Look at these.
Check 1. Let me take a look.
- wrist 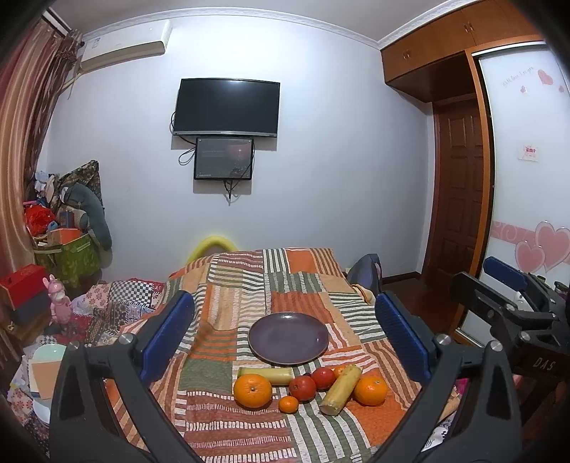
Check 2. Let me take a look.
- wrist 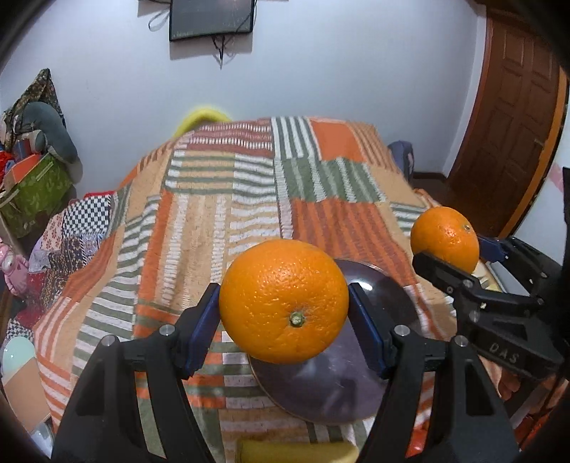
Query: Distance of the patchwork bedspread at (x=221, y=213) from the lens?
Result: Approx. 326 millimetres
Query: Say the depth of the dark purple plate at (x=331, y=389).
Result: Approx. 169 millimetres
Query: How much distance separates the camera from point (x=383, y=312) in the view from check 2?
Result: Approx. 84 millimetres
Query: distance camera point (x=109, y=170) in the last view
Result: Approx. 981 millimetres
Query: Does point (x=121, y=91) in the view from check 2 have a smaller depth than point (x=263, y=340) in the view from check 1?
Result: Nope
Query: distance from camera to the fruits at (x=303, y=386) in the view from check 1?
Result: Approx. 303 millimetres
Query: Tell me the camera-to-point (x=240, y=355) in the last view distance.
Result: Approx. 193 millimetres
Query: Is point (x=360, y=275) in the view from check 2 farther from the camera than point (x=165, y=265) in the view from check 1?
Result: Nope
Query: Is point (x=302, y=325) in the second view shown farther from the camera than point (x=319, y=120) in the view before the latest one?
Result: Nope
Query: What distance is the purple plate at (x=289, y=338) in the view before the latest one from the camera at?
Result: Approx. 486 millimetres
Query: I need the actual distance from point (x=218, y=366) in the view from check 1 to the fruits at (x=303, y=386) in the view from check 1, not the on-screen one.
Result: Approx. 190 millimetres
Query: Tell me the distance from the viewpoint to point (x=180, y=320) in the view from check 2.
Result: Approx. 78 millimetres
